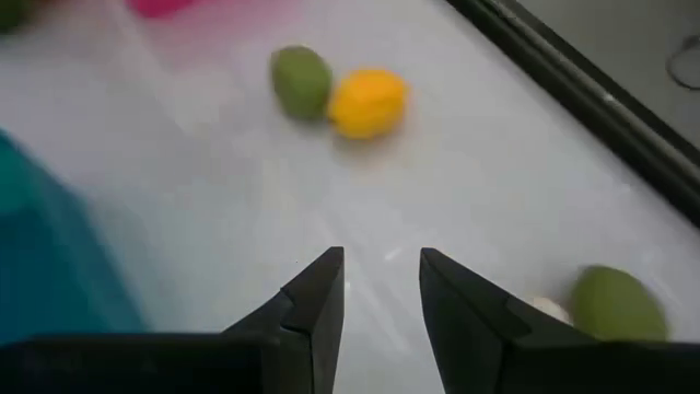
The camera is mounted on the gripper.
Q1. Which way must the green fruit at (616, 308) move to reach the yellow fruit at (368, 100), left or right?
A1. left

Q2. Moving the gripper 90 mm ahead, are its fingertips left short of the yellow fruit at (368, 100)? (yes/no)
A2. Yes

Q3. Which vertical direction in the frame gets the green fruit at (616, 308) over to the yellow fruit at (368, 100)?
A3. up

